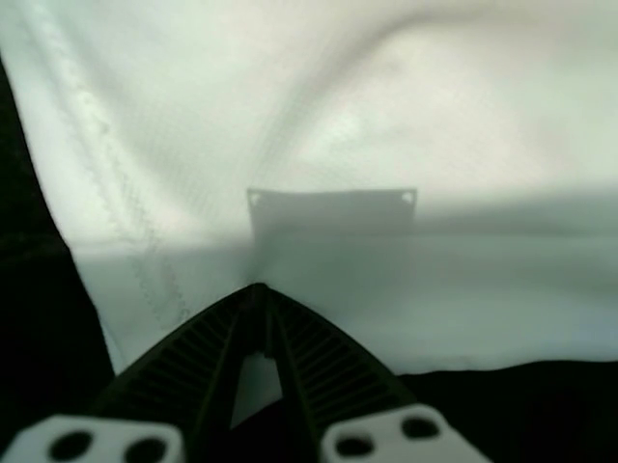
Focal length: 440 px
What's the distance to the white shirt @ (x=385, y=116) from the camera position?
0.118 metres

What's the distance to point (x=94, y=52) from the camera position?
0.109 metres

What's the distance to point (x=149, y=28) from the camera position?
0.108 metres

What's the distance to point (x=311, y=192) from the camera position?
0.122 metres

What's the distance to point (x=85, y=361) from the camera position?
0.146 metres

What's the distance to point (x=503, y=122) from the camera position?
0.118 metres

